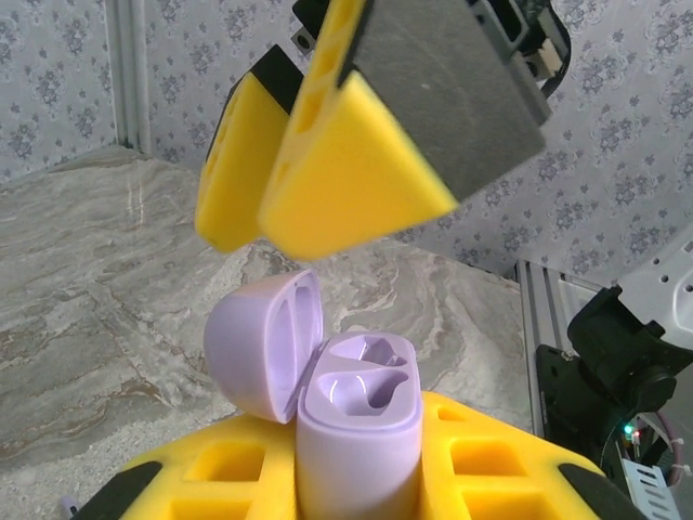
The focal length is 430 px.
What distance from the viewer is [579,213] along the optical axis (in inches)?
25.53

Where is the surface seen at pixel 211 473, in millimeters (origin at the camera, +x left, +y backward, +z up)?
(22, -66, -34)

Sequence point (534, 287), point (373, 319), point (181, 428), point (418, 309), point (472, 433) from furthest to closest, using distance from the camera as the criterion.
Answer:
point (534, 287)
point (418, 309)
point (373, 319)
point (181, 428)
point (472, 433)

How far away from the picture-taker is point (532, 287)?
2.123 ft

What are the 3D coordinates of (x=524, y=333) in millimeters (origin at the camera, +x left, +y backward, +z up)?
(-225, -551, -94)

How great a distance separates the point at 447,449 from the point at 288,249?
0.054 meters

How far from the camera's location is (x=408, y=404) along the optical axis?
0.067m

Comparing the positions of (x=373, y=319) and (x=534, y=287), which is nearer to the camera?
(x=373, y=319)

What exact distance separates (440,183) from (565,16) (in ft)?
1.925

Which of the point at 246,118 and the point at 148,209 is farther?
the point at 148,209

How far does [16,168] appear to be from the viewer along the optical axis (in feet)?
1.982

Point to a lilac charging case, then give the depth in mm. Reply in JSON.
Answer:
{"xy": [357, 433], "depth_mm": 60}

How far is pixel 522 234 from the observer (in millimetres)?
692

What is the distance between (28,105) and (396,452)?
746 millimetres

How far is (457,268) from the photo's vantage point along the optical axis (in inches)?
25.46

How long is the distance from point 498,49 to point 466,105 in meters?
0.022

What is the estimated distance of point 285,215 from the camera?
0.092 metres

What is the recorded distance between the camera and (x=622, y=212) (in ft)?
2.069
